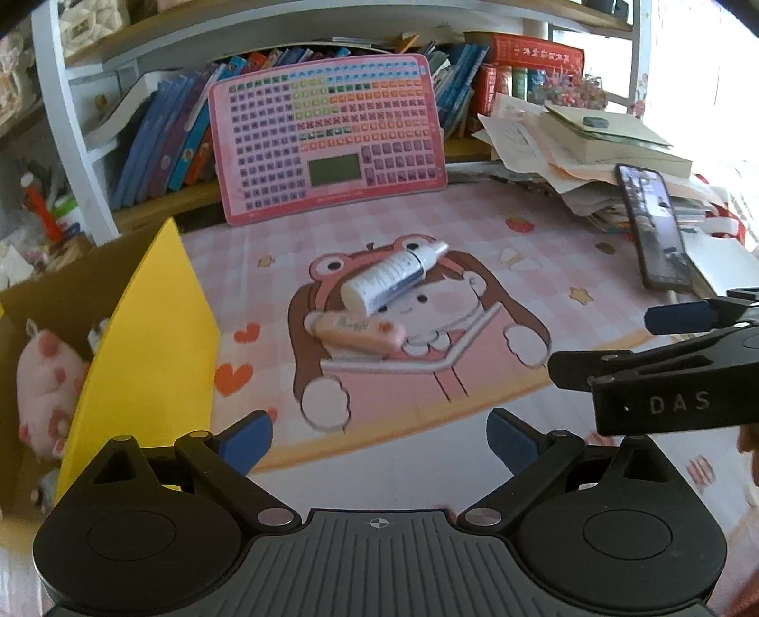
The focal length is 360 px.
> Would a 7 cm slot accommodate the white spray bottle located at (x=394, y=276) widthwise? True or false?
true
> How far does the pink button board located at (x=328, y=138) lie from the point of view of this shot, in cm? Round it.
42
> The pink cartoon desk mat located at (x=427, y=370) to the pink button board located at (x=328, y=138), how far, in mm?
347
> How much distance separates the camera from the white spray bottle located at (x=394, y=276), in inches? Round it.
11
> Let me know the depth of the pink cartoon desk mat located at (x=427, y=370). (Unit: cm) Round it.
26
